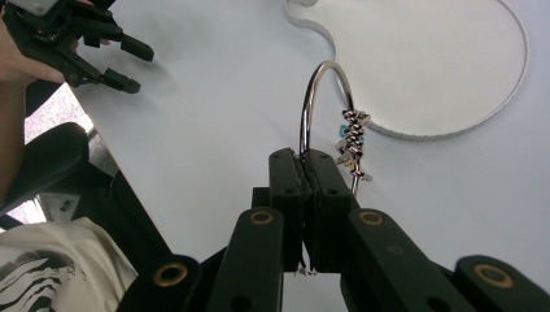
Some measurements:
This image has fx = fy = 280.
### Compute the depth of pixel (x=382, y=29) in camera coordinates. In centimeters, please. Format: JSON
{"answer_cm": 29.8}

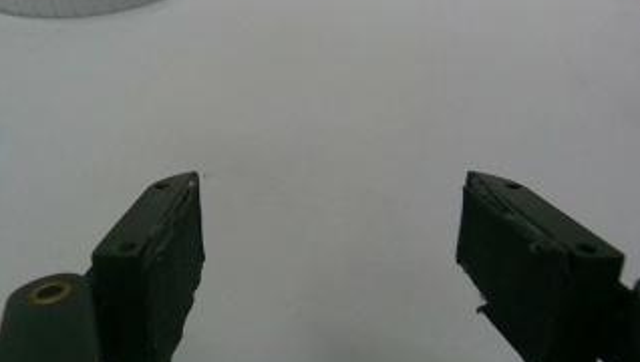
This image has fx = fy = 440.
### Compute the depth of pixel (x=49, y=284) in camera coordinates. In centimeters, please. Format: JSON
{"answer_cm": 6.5}

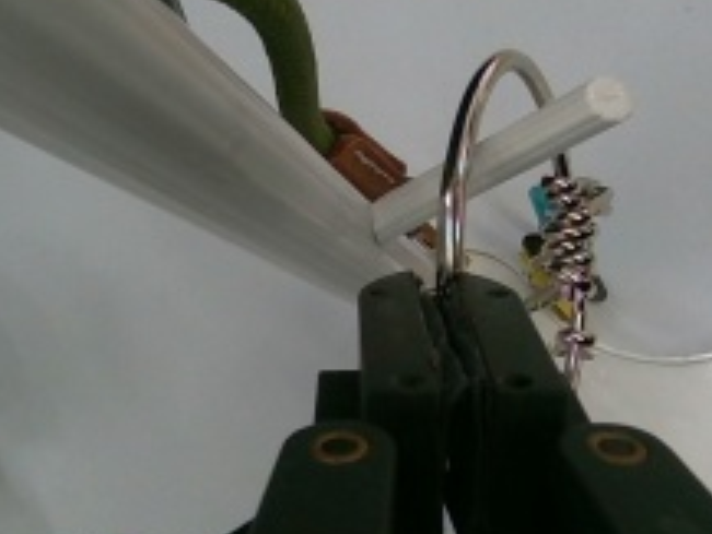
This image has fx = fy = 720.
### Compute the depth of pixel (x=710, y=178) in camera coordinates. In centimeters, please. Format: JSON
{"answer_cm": 24.2}

